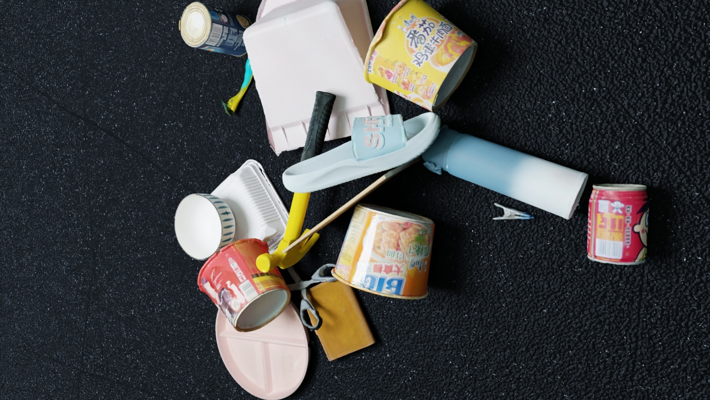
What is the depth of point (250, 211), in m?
0.922
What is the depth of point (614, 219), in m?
0.600
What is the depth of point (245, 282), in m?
0.820
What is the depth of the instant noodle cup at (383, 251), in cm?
76.4
